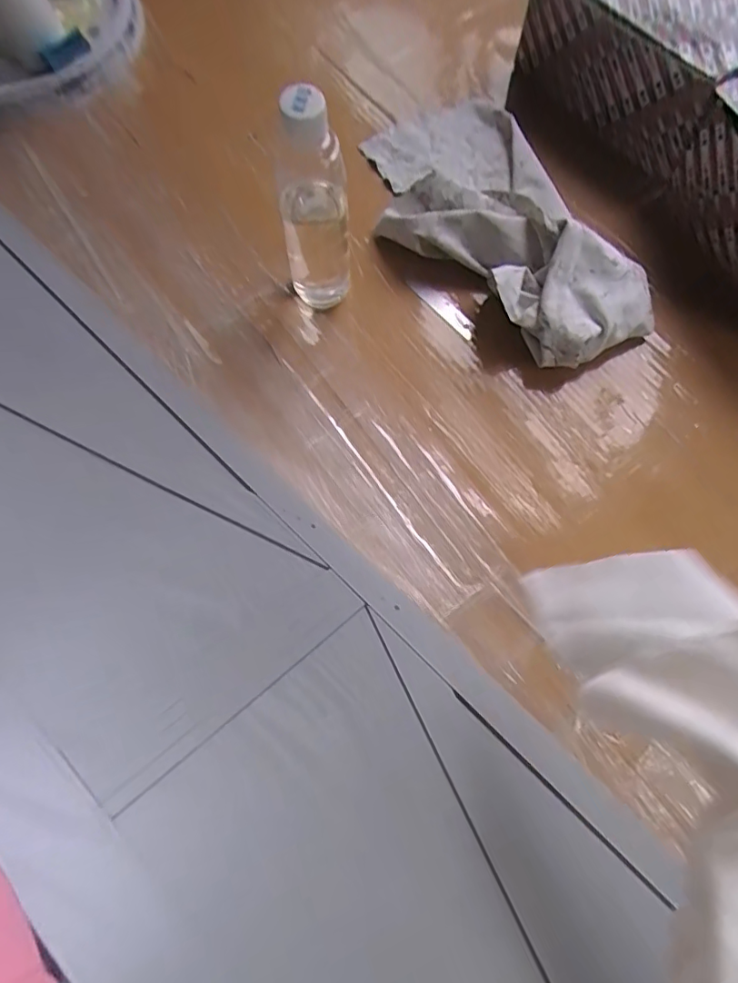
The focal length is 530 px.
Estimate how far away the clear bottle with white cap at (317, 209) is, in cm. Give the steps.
Opposite edges: (303, 81), (317, 310)
True size ≈ 18.8 cm
Size in pixels = √((317 − 303)² + (310 − 81)²) = 229 px
Distance = focal length × true size / size in pixels = 530 × 18.8 / 229 = 43.5 cm
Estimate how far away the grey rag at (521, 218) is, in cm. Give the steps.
Opposite edges: (399, 123), (599, 356)
True size ≈ 30.1 cm
Size in pixels = √((599 − 399)² + (356 − 123)²) = 307 px
Distance = focal length × true size / size in pixels = 530 × 30.1 / 307 = 52.0 cm
